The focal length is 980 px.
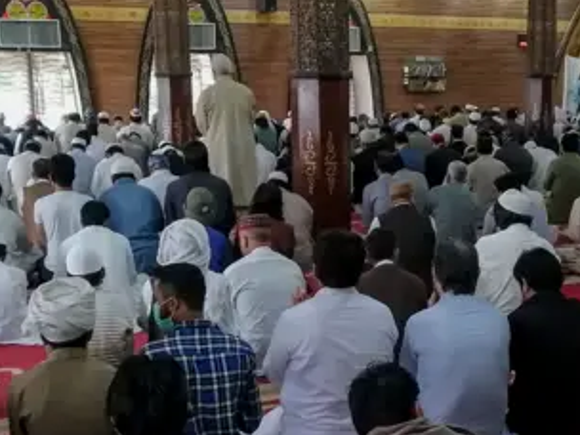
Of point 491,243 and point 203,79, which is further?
point 203,79

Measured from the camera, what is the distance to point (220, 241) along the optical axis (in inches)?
204

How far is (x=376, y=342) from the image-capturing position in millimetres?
3019

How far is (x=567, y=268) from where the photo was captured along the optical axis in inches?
253

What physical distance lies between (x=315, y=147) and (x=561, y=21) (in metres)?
12.3

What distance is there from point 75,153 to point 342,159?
251cm

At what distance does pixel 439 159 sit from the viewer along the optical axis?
732cm

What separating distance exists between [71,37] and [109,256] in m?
9.77

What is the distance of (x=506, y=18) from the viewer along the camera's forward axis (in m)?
16.8

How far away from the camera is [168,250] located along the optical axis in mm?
4773

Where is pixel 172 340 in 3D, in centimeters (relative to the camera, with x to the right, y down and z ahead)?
(-33, 35, 281)

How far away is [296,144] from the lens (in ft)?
21.3

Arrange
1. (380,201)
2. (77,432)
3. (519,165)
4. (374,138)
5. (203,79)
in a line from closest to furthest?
(77,432) → (380,201) → (519,165) → (374,138) → (203,79)

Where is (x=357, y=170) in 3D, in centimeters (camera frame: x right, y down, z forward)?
(56, -39, 814)

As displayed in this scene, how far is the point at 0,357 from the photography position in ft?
16.3

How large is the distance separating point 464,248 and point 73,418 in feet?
4.31

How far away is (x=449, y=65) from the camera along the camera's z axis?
16366mm

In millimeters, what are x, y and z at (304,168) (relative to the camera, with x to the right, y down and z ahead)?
(98, -317, 6493)

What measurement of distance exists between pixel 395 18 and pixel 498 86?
90.5 inches

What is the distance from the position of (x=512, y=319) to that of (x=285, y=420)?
87 cm

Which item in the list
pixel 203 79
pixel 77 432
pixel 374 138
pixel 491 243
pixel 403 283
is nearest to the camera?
pixel 77 432

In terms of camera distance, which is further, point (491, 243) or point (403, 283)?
point (491, 243)

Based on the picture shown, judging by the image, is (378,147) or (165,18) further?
(165,18)
